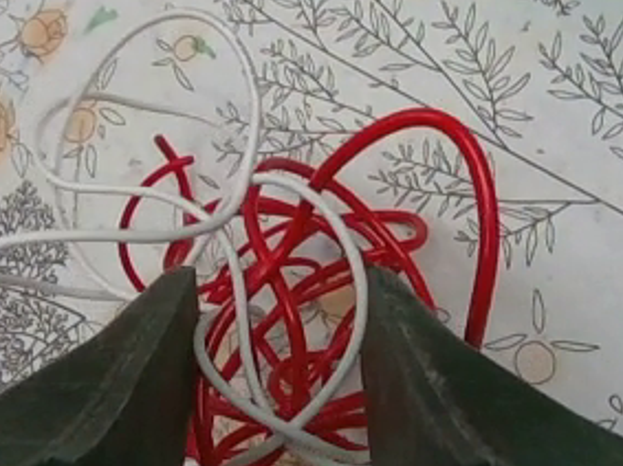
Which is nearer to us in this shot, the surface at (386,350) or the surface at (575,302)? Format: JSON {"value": "surface at (386,350)"}
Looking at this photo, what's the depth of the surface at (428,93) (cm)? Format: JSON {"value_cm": 21.6}
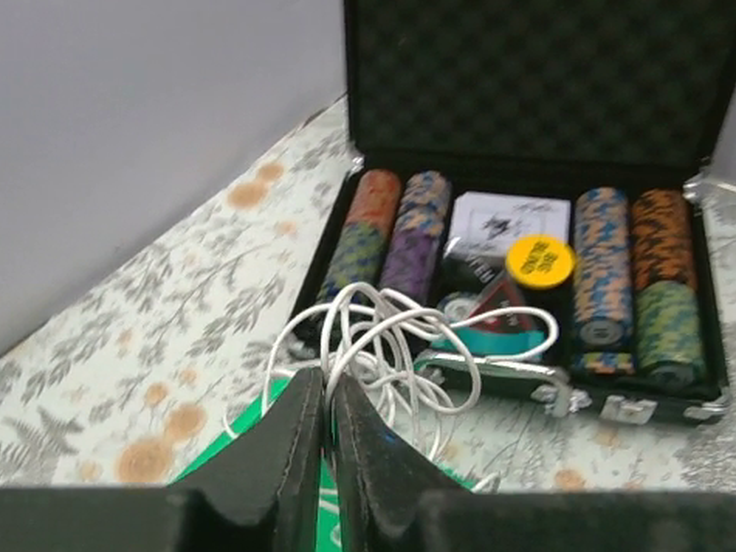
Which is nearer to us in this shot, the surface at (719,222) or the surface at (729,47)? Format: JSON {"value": "surface at (729,47)"}
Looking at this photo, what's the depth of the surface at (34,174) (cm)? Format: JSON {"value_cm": 46.6}
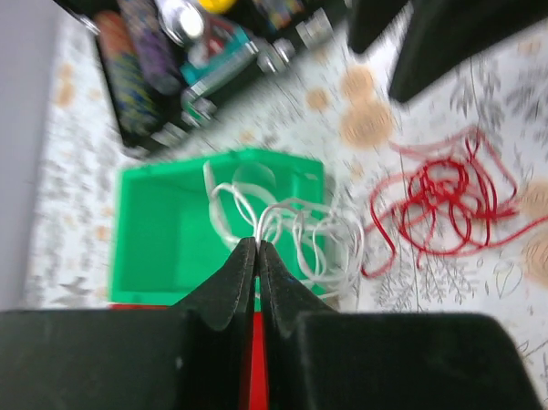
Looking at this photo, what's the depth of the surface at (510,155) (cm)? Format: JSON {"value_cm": 26.9}
